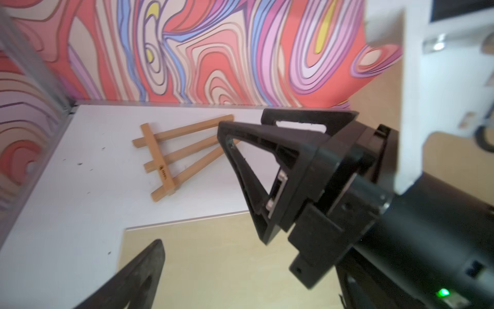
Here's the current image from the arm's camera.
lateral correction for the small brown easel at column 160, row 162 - left
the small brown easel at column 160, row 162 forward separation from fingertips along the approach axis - 0.278 meters
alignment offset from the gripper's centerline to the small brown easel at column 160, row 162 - left: 0.198 meters and down: 0.109 meters
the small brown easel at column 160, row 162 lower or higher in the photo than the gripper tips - higher
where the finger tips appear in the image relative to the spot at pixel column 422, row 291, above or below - above
